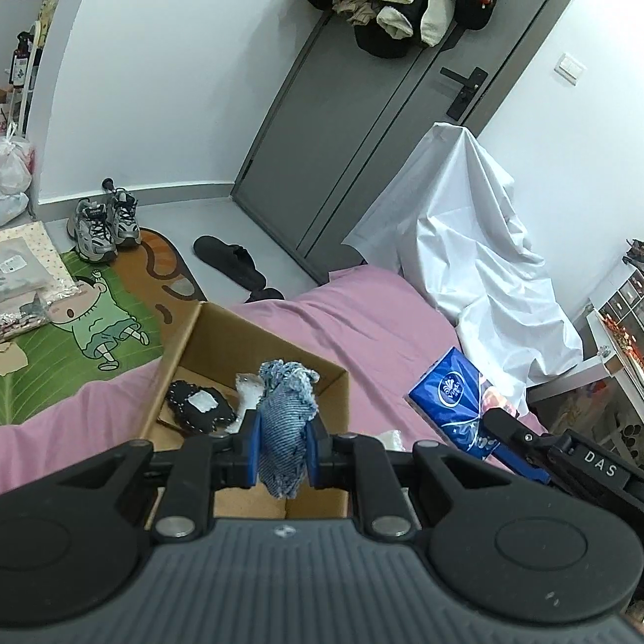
When the blue packet at [454, 394] is spotted before the black slipper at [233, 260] during a straight side-to-side glance across the photo, toward which side, right or left, is the glance moving?
=> left
If a cursor that belongs on the black slipper sat on the blue packet at [454, 394] instead, which way would it be off, right or left?
=> right
If the blue packet at [454, 394] were picked up and set down right beside the black slipper, would it have moved mostly toward the camera or away from the camera?
=> away from the camera
